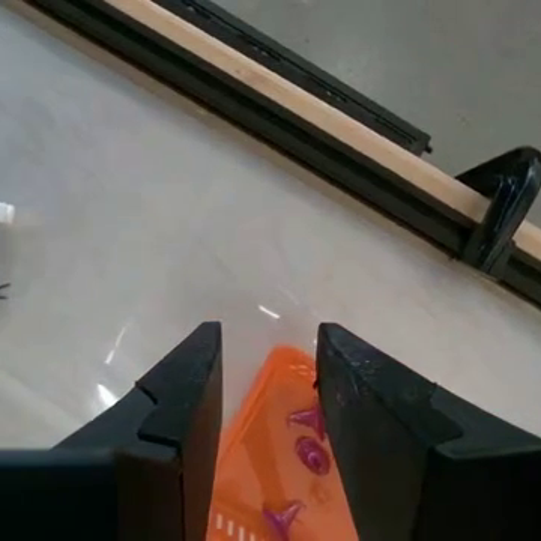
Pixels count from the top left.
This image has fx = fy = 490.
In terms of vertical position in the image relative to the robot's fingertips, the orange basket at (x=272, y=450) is further down.
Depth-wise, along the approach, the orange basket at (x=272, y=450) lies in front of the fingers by 5in.
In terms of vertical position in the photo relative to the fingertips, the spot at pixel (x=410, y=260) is further up.
